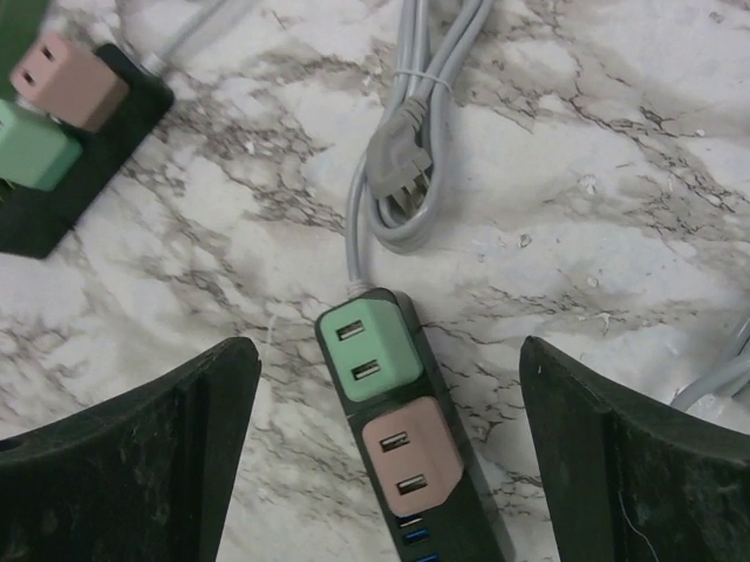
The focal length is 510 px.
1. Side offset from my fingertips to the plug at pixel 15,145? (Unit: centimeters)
22.0 centimeters left
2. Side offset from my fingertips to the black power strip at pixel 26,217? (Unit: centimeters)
24.5 centimeters left
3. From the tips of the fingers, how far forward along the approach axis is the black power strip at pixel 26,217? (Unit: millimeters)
approximately 168 millimeters
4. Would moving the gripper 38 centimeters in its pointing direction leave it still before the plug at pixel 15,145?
no
